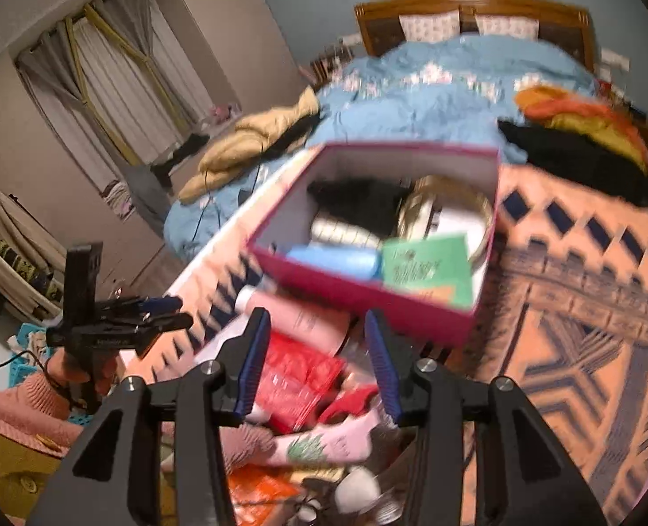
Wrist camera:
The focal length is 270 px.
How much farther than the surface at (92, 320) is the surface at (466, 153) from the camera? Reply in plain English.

The surface at (466, 153) sits 0.120 m further back.

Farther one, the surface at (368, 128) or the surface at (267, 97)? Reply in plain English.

The farther one is the surface at (267, 97).

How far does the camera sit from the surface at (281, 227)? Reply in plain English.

Around 0.405 m.

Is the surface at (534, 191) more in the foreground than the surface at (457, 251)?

No

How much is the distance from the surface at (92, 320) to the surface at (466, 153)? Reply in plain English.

Approximately 0.493 m.

